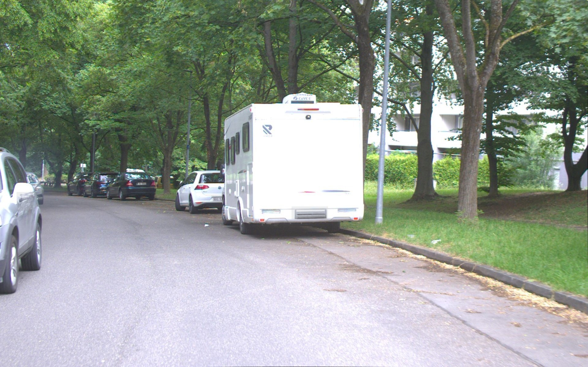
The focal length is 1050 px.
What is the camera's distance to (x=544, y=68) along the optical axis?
30.7 meters

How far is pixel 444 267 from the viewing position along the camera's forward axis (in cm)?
1576

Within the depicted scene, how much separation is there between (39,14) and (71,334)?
2651cm

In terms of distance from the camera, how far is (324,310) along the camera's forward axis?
11085 millimetres

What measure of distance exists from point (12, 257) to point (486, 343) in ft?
19.4

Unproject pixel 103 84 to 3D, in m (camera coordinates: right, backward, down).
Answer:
(-9.56, -53.26, -4.82)

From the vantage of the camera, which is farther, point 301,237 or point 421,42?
point 421,42

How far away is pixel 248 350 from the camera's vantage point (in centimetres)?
878

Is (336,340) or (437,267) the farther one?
(437,267)

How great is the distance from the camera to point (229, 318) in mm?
10598

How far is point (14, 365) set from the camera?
812 cm

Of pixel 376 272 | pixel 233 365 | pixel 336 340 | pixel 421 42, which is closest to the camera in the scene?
pixel 233 365

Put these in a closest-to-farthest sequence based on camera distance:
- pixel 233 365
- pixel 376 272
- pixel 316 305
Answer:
pixel 233 365 < pixel 316 305 < pixel 376 272

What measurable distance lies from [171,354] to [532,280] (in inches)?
231

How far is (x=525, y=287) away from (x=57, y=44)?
31.8 m

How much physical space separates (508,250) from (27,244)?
741cm

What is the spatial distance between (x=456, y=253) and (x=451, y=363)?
8613mm

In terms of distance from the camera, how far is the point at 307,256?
17.7 metres

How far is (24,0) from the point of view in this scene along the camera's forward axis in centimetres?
3316

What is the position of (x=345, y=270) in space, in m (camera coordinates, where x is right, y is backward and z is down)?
(0.78, -15.44, 1.32)

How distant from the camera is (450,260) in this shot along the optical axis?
16.2m

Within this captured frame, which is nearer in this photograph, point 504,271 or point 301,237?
point 504,271

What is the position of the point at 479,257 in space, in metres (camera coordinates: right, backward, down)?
(2.79, -15.64, 1.14)
